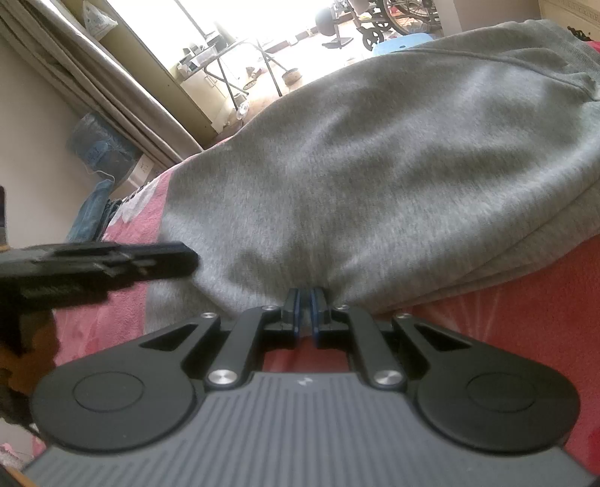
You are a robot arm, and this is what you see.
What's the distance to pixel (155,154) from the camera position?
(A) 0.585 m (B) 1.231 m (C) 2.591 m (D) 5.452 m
B
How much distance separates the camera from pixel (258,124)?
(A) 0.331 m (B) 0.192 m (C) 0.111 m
B
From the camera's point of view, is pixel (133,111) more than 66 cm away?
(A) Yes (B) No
A
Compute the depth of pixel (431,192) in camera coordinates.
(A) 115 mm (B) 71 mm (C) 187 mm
A
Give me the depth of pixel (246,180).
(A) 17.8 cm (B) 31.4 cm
A
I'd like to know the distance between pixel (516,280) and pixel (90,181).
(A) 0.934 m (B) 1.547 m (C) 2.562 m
B
